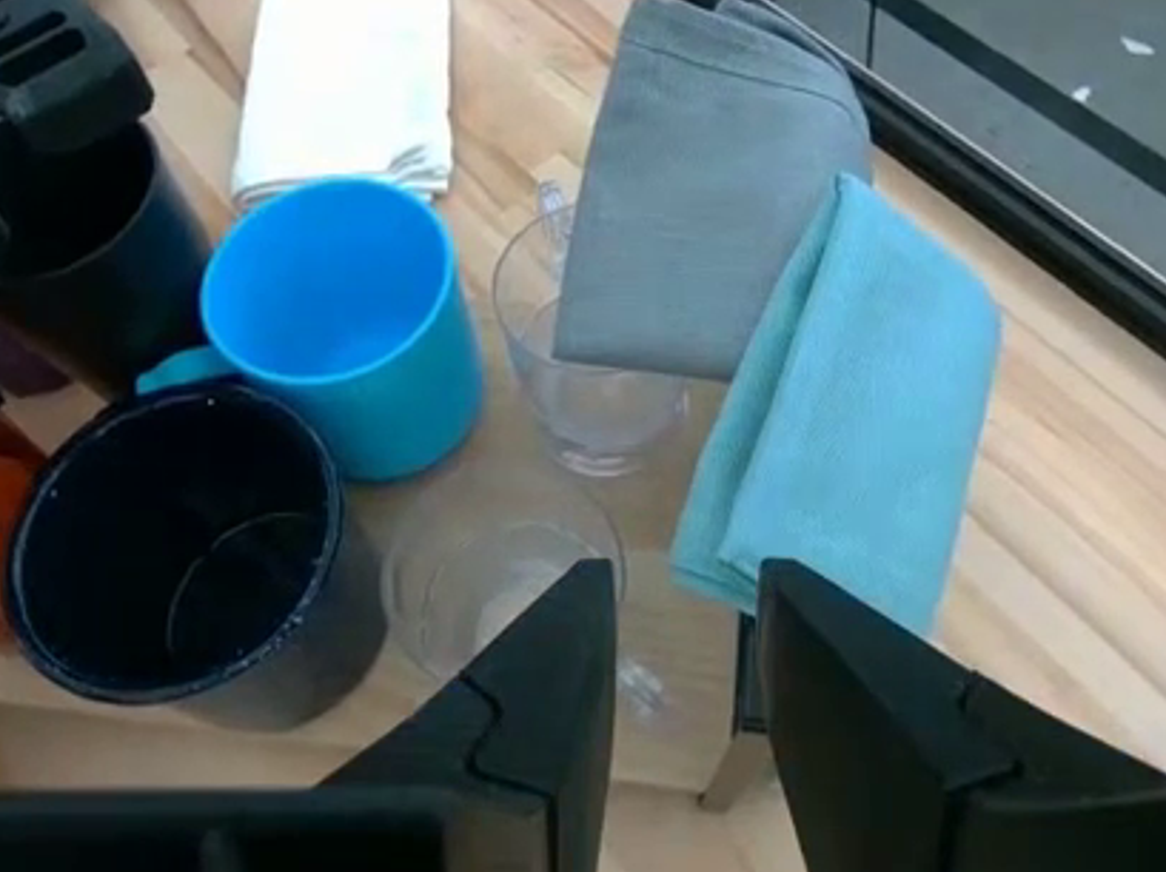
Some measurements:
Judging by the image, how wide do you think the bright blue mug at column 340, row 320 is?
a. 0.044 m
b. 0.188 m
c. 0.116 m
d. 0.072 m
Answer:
c. 0.116 m
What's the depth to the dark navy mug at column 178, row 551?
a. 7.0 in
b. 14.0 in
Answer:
b. 14.0 in
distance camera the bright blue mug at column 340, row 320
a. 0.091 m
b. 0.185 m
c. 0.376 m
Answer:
c. 0.376 m
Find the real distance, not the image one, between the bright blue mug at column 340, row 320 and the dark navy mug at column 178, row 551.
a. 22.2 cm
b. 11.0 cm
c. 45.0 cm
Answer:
b. 11.0 cm
